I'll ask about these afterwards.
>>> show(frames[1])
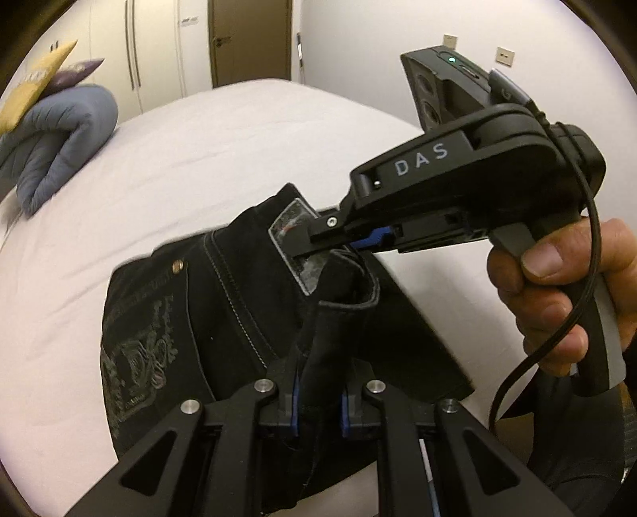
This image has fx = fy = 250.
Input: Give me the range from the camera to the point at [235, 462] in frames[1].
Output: 4.9 centimeters
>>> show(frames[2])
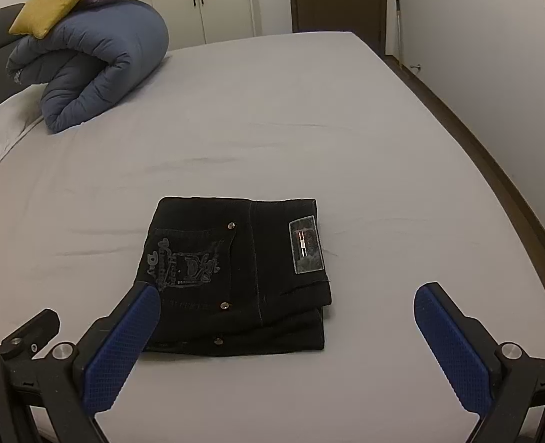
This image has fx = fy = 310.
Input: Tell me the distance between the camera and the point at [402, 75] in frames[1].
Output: 139.1 centimeters
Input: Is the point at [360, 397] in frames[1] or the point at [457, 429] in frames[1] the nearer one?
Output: The point at [457, 429] in frames[1]
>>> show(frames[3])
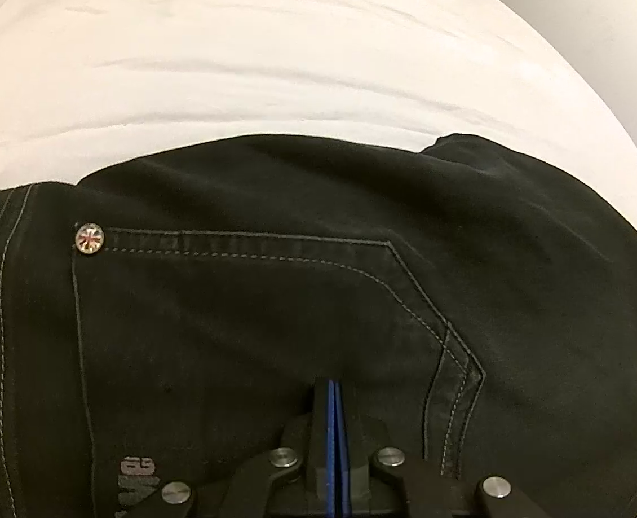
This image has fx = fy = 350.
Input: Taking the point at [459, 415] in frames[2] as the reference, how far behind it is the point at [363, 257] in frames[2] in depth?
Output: 18.8 centimeters
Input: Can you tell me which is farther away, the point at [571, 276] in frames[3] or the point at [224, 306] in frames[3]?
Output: The point at [571, 276] in frames[3]
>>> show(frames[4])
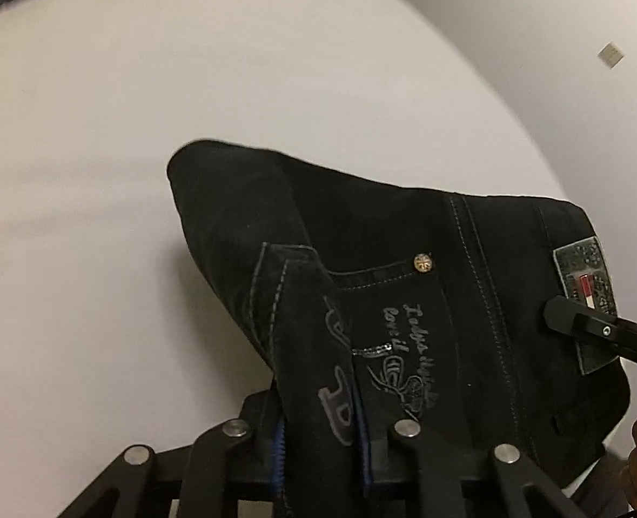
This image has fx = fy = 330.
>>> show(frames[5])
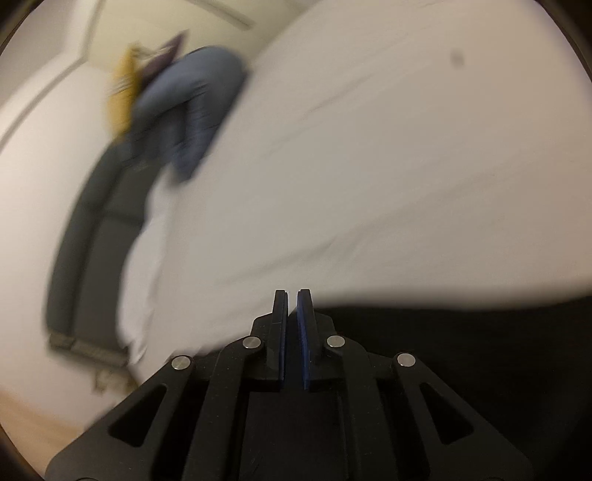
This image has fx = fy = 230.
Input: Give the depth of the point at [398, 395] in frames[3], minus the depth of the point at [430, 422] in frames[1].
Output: 6.6 centimeters
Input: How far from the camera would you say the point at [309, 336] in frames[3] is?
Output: 13.0 centimeters
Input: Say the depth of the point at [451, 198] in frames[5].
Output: 11.1 centimeters
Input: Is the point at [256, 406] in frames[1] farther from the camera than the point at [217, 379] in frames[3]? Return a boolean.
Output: False
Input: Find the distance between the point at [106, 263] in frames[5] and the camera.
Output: 115.4 centimeters
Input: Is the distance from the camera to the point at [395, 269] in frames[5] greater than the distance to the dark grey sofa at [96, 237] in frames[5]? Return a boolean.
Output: False
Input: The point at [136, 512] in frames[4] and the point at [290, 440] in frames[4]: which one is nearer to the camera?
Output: The point at [136, 512] in frames[4]
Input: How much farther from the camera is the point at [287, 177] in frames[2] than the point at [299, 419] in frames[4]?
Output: 52.7 centimeters
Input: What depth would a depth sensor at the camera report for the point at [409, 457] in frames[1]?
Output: 4.8 centimeters
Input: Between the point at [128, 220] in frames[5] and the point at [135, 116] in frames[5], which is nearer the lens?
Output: The point at [135, 116] in frames[5]
